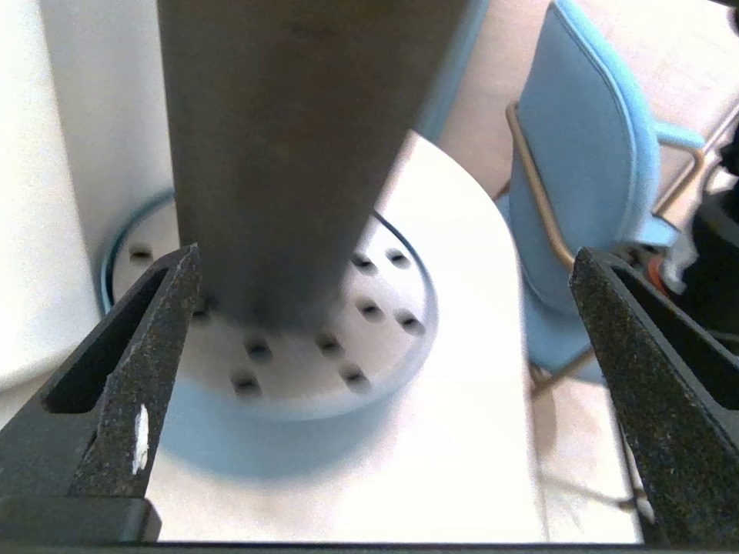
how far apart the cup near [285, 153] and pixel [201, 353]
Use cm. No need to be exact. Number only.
8
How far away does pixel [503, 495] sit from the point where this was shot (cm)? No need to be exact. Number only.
22
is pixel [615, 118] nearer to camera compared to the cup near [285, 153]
No.
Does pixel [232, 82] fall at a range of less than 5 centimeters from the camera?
No.
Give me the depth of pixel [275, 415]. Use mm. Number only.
168
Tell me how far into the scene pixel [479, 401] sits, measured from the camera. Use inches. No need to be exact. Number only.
10
